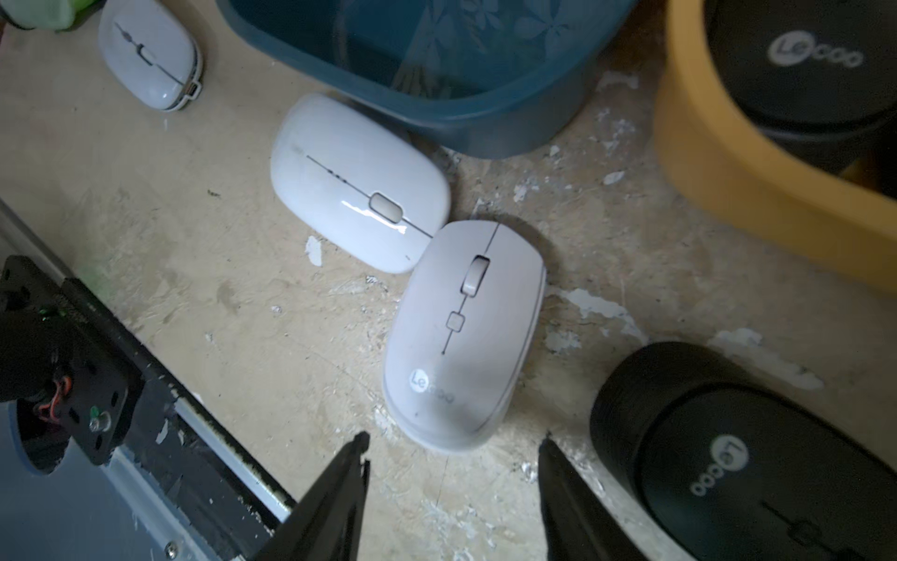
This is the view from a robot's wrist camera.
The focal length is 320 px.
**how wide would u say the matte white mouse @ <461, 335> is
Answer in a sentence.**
For the matte white mouse @ <461, 335>, the width is 2.2 inches.

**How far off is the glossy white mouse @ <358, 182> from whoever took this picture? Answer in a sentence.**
The camera sees the glossy white mouse @ <358, 182> at a depth of 5.6 inches.

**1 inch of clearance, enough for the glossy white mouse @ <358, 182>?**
nope

